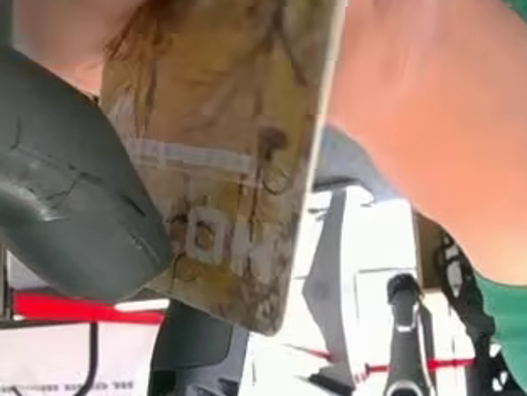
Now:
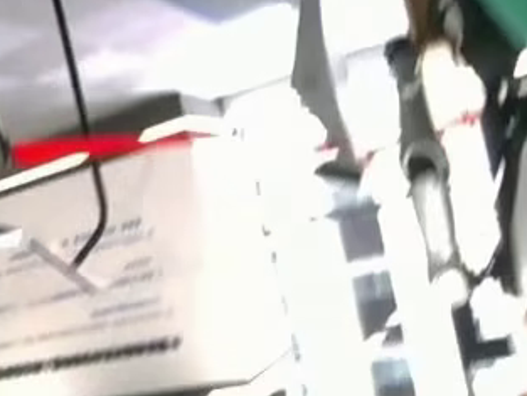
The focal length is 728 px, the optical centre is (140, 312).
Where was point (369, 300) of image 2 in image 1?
out of view
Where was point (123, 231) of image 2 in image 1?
[115, 390]
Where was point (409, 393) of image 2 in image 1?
out of view
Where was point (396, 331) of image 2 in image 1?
out of view
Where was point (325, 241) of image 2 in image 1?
out of view
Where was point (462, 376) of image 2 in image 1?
out of view
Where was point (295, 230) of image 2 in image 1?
out of view
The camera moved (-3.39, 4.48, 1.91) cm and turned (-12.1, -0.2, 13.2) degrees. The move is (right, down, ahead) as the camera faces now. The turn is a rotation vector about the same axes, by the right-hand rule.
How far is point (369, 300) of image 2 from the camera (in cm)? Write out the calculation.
Match in image 1: out of view, so can't triangulate
Estimated depth ~ 422.7 cm
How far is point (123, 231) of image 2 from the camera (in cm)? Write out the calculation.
Match in image 1: (115, 390)
Lens distortion: small
Corrected for the turn = (115, 390) rotated by (12.1, 0.2, -13.2) degrees = (118, 240)
Disparity in y = 240 - 231 = 9 px, too small to triangulate
Estimated depth ~ 425.2 cm
